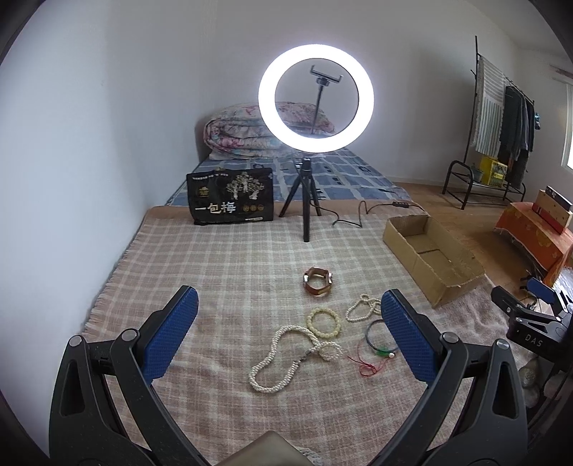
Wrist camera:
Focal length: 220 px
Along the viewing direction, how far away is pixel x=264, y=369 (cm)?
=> Depth: 27.4 cm.
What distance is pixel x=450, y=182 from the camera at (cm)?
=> Roughly 190.1 cm from the viewpoint.
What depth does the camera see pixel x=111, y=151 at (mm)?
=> Maybe 398 mm.
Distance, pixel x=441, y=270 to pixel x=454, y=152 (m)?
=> approx 2.155 m
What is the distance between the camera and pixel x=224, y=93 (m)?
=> Its depth is about 1.406 m.
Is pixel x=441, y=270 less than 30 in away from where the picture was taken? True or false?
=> True.
